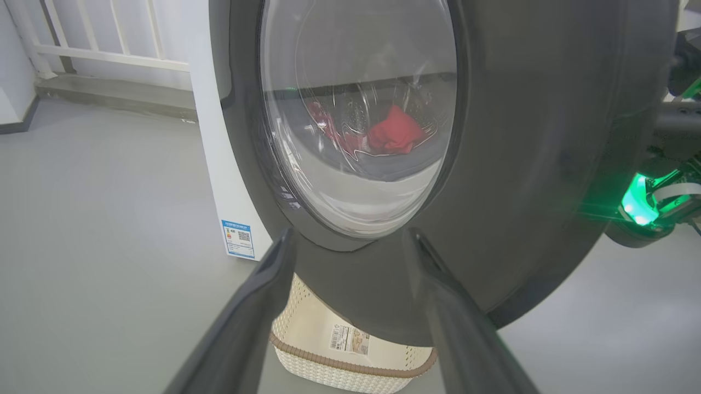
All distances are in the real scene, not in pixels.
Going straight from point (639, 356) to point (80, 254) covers 137.1 cm.
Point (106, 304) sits 55.1 cm from the camera.
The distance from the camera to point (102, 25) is 100.0 cm.
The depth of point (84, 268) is 61.3 cm.
